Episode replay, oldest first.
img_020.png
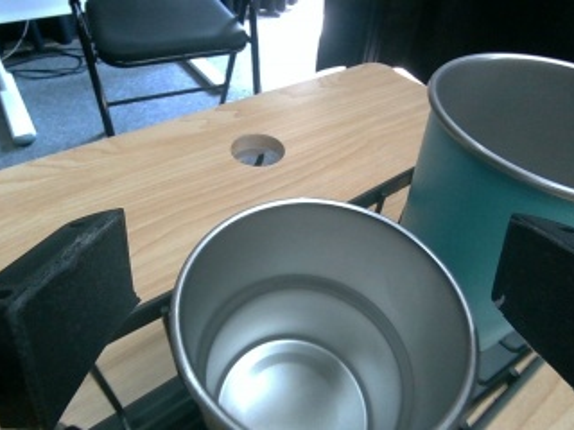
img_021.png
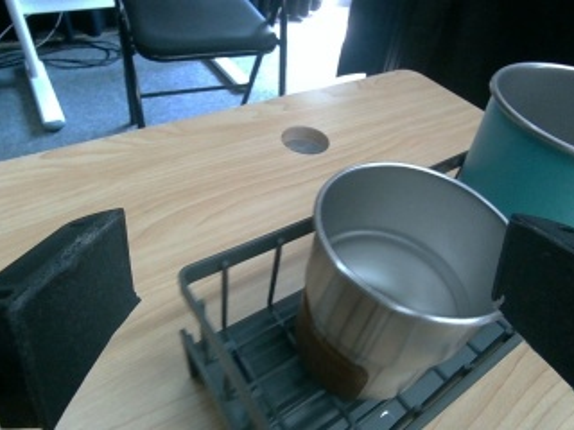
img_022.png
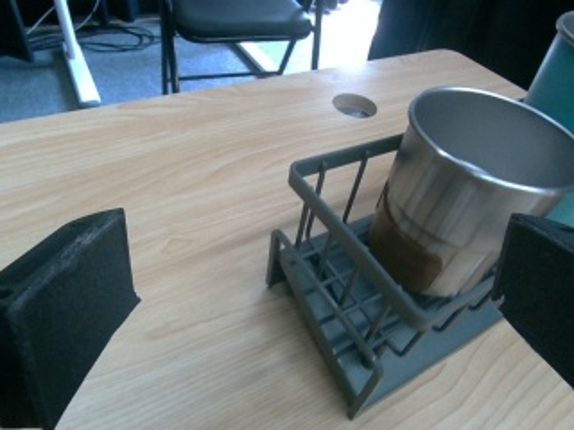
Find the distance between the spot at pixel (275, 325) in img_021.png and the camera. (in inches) ~8.2 inches
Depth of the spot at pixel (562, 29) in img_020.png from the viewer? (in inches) ~40.0 inches
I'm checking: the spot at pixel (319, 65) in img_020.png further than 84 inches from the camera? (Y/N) N
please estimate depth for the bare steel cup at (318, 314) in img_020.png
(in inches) ~5.9 inches
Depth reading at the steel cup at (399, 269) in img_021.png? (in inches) ~7.3 inches
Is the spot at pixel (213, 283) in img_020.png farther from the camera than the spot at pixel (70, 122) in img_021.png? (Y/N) N
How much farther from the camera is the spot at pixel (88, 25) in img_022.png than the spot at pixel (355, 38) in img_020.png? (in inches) 16.4 inches
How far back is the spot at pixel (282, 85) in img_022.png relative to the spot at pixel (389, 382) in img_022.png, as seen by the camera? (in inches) ~9.3 inches
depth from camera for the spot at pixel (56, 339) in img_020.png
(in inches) ~2.6 inches
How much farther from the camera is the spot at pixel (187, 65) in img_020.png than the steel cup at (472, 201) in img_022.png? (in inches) 60.9 inches
